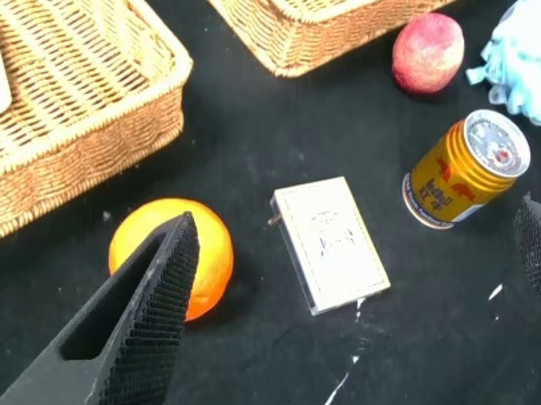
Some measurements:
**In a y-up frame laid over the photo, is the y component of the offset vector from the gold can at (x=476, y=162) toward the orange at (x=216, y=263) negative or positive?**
Negative

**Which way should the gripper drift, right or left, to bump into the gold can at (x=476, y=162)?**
Right

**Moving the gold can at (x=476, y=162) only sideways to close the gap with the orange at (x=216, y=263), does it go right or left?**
Left

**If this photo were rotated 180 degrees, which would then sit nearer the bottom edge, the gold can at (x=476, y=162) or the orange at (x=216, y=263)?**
The gold can

